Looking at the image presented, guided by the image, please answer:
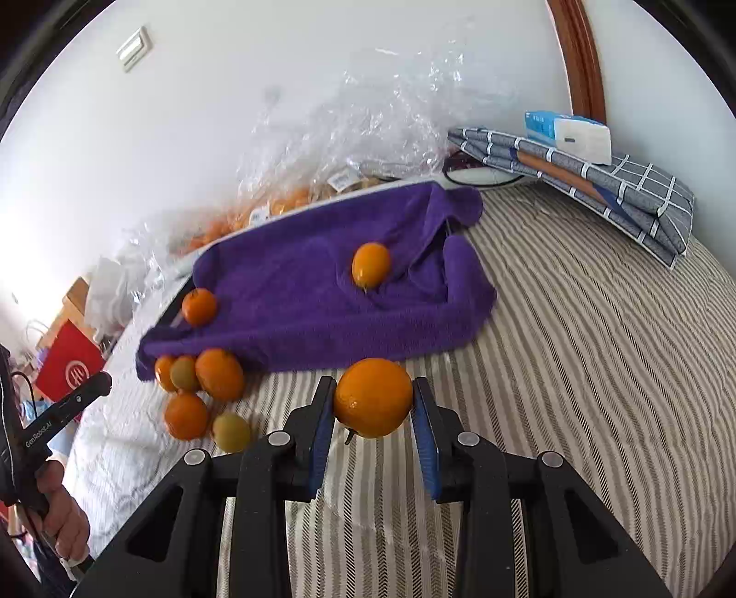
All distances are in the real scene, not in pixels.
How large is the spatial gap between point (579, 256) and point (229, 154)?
22.34 inches

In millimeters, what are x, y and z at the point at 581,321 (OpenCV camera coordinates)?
(139, 5, 152)

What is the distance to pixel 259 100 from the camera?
365 mm

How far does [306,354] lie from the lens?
0.183 metres

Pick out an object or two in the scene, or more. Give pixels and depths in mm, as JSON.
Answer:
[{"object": "mandarin", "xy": [199, 307], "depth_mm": 265}, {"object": "oval kumquat-like fruit", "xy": [370, 266], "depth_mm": 219}]

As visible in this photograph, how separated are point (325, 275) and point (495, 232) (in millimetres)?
171

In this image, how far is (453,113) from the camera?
27.4 centimetres

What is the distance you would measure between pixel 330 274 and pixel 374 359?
16.2cm

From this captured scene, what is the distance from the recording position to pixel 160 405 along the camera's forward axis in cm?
21.8

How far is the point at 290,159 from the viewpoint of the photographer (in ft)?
1.386

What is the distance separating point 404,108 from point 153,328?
0.408 meters

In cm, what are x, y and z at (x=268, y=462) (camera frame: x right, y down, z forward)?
(-2.8, 4.0, 6.5)

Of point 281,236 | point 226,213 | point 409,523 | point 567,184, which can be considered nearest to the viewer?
point 409,523

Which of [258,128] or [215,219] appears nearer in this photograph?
[258,128]

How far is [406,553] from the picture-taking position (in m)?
0.096

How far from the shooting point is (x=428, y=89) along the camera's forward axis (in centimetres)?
24.4

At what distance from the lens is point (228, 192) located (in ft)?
1.566

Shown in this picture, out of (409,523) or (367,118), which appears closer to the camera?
(409,523)
